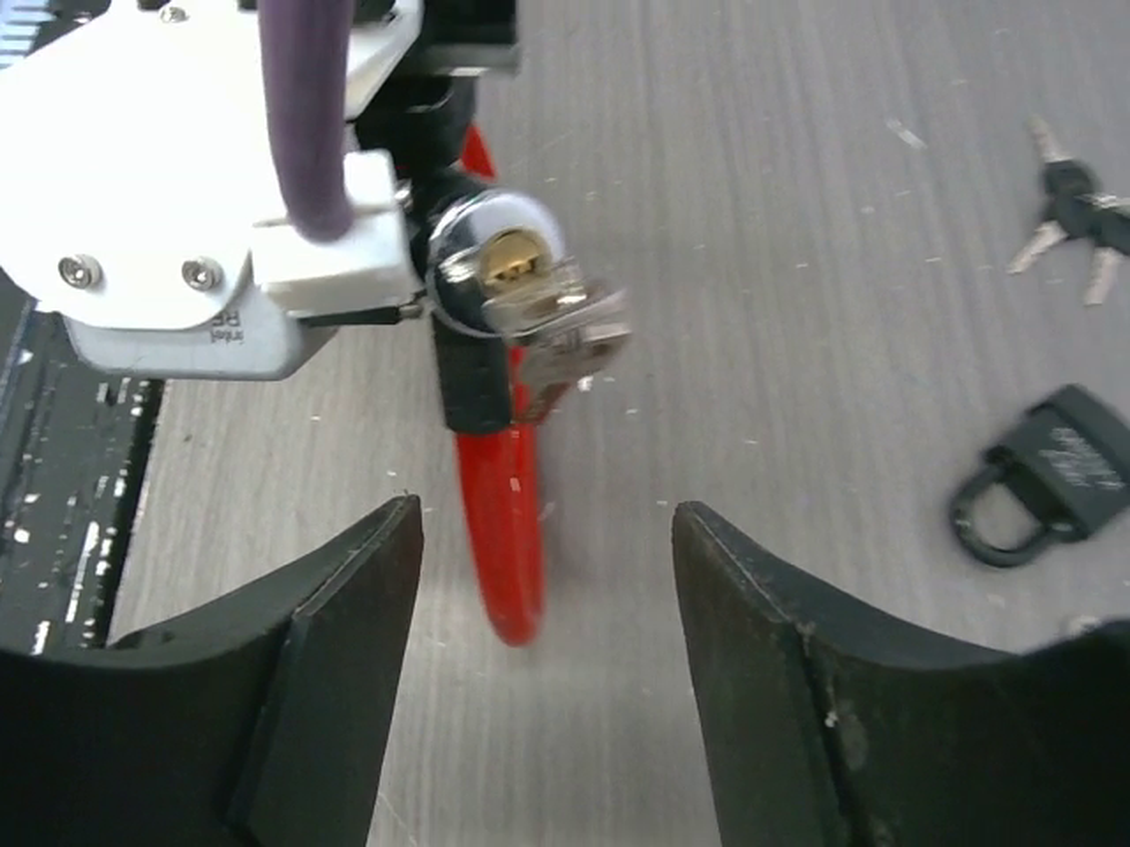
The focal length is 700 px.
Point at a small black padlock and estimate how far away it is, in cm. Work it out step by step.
Position in the image: (1062, 463)
Edge pixels: (976, 557), (1120, 419)
Size in the image = sqrt((1120 - 976)^2 + (557 - 419)^2) = 199 px
Real size ≈ 8.9 cm
Depth = focal length * real size / size in the image = 700 * 8.9 / 199 = 31.3 cm
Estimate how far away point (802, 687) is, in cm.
7.3
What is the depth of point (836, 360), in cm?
33.5
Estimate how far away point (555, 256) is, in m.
0.114
